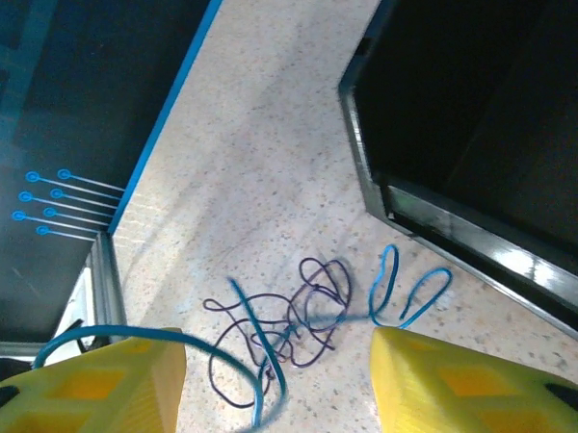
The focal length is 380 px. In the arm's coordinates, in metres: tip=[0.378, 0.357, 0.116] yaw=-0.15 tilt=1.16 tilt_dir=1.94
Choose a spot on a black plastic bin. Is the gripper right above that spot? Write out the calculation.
Black plastic bin: at (459, 89)
Spot straight below the gripper: (465, 363)
Error right in the picture ≈ 0.035 m
Error up in the picture ≈ 0.103 m
Picture right, in the arm's axes = (cos(yaw), sin(yaw)) = (cos(-0.15), sin(-0.15)) = (0.989, -0.149)
Picture up, in the arm's axes = (-sin(yaw), cos(yaw)) = (0.149, 0.989)
Move = error right × picture right + error up × picture up = 0.035 × (0.989, -0.149) + 0.103 × (0.149, 0.989) = (0.050, 0.097) m
New position = tip + move = (0.378, 0.357) + (0.050, 0.097) = (0.428, 0.454) m
Length of the move = √(0.050² + 0.097²) = 0.109 m
Lined up (within 0.02 m)? 0.109 ≥ 0.02, so no
